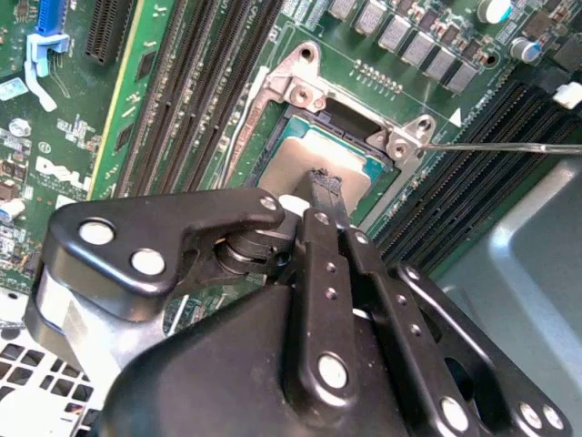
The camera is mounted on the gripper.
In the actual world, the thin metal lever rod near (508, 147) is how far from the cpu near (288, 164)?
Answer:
about 79 mm
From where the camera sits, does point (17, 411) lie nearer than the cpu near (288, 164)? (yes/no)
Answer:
no
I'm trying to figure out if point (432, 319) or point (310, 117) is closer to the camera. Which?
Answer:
point (432, 319)
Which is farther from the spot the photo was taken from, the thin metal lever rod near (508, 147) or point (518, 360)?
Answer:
point (518, 360)
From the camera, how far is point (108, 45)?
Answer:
about 124 mm
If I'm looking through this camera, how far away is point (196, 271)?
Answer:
about 105 mm
